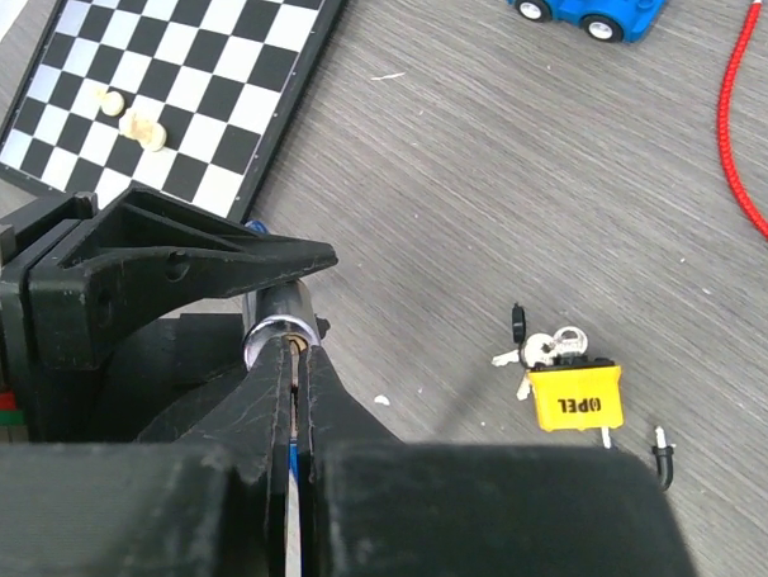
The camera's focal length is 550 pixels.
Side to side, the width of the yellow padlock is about 4 cm.
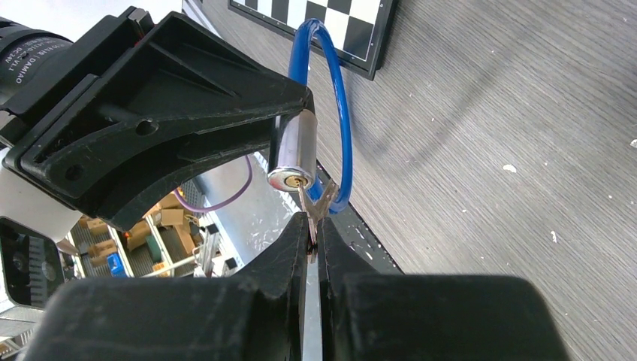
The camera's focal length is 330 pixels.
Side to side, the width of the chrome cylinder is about 2 cm.
